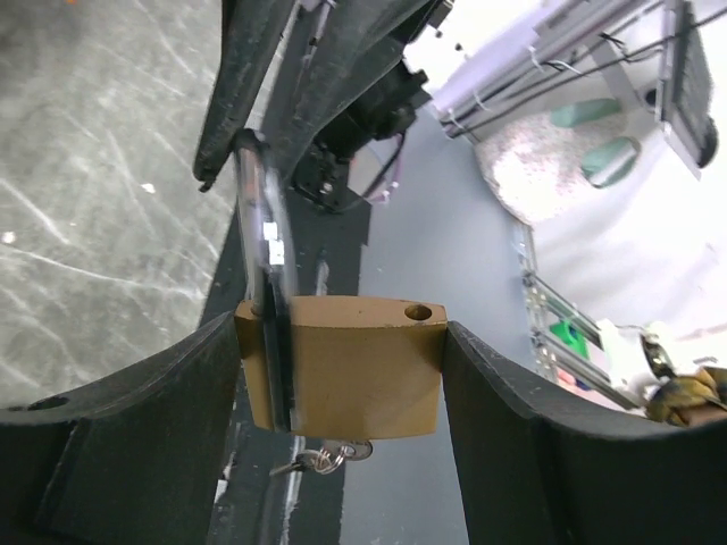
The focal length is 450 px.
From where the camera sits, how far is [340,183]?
20.56 inches

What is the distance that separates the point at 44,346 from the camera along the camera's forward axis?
0.273 meters

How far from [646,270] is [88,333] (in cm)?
101.3

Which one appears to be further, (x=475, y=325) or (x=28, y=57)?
(x=475, y=325)

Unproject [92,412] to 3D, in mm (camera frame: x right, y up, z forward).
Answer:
(-43, -22, 70)

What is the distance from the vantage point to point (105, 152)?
347 mm

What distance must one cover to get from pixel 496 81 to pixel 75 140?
651 millimetres

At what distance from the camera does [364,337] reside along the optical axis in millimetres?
135

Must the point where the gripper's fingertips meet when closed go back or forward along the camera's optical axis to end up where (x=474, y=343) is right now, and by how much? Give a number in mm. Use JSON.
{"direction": "back", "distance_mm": 32}

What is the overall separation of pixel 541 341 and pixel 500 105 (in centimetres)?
41.6

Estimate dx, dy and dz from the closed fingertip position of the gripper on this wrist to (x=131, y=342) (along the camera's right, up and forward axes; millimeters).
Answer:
(-155, -29, 159)

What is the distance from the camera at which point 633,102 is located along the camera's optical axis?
733 millimetres

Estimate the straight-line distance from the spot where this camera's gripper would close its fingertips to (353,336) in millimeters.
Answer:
15

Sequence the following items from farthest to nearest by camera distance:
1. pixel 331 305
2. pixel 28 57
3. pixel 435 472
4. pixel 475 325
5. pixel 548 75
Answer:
pixel 548 75, pixel 475 325, pixel 435 472, pixel 28 57, pixel 331 305

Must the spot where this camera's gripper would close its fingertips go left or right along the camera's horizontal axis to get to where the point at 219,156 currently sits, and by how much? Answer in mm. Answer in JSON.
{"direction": "left", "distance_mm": 26}

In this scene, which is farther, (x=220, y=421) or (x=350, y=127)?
(x=350, y=127)

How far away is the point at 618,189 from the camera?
0.843 m

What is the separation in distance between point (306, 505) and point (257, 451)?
60 mm

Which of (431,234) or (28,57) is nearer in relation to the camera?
(28,57)

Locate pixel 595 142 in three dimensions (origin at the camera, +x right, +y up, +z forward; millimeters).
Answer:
(420, 239, 791)

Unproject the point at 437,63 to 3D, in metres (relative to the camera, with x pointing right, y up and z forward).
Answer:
(0.074, 0.206, 0.430)

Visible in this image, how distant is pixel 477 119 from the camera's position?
0.796m

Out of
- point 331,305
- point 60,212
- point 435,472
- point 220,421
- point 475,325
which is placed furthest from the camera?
point 475,325

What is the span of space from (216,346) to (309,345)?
0.100ft

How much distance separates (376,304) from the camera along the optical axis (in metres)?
0.143

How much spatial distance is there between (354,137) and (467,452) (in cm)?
44.6

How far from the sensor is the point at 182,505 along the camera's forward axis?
95 millimetres
